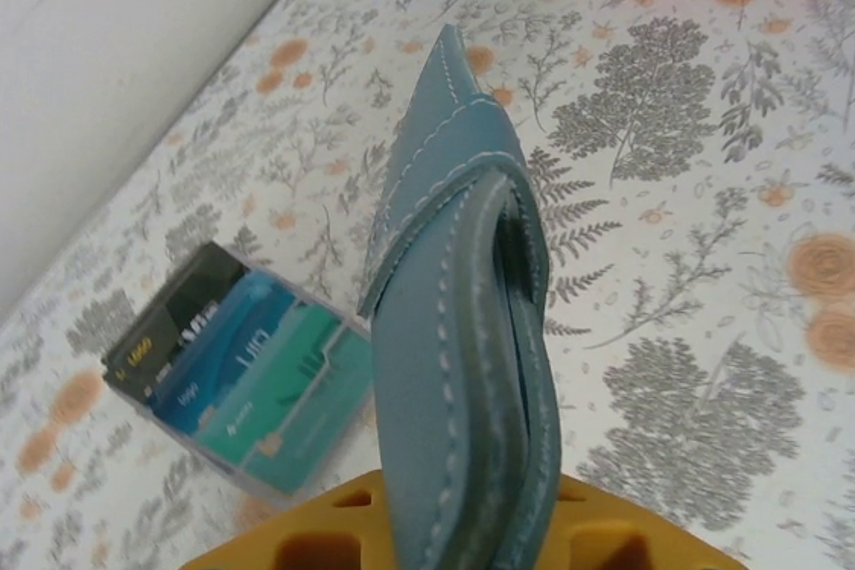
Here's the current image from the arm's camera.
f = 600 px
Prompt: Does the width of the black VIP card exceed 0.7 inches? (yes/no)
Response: Yes.

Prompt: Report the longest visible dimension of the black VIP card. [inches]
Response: 3.7

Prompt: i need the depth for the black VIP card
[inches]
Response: 13.4

